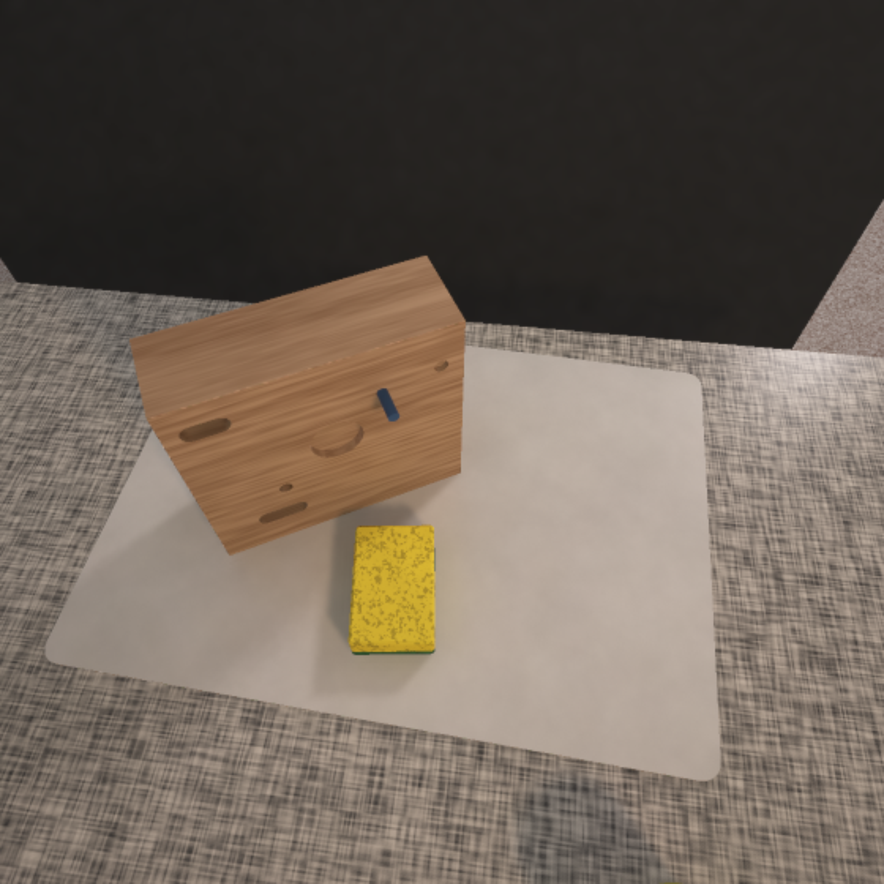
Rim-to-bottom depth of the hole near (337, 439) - 0.8 cm
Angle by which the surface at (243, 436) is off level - 90°
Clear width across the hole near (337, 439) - 4.1 cm
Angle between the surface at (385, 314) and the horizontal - 0°
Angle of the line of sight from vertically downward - 34°
